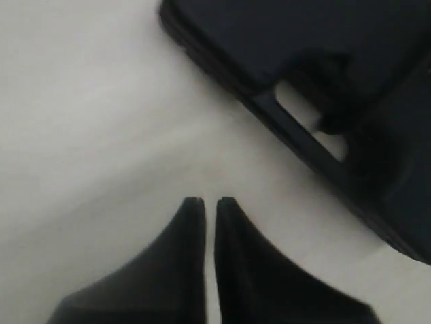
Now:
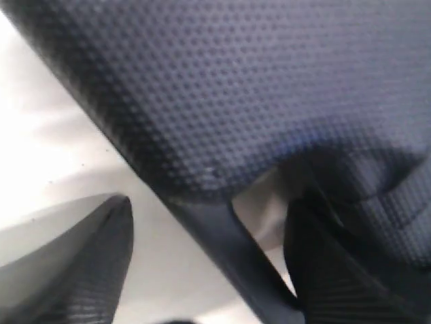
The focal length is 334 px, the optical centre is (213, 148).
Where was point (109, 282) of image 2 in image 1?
on the gripper
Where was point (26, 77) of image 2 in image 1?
[176, 60]
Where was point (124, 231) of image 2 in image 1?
on the gripper
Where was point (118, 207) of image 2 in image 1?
on the gripper
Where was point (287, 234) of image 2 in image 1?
on the gripper
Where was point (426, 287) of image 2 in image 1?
on the gripper
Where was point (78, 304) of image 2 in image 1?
on the gripper
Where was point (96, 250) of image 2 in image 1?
on the gripper
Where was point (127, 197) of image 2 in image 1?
on the gripper
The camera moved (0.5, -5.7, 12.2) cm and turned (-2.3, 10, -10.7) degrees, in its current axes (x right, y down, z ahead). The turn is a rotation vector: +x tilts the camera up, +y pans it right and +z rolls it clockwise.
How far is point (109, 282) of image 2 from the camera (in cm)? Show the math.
In image 1: it moves with the camera, so can't triangulate
Depth by eye ~ 9.7 cm
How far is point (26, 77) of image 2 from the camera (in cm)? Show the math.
In image 1: (176, 60)
Lens distortion: small
Corrected for the turn = (176, 60) rotated by (2.3, -10, 10.7) degrees = (134, 31)
Parallax in x = 134 - 26 = 108 px
Pixels from centre = 134 - 213 = -79 px
Depth = (focal length * move right - pixels from centre * move ahead) / parallax = (334 * 0.5 - (-79) * 12.2) / 108 = (167 - (-963.8)) / 108 = 1130.8 / 108 = 10.5 cm
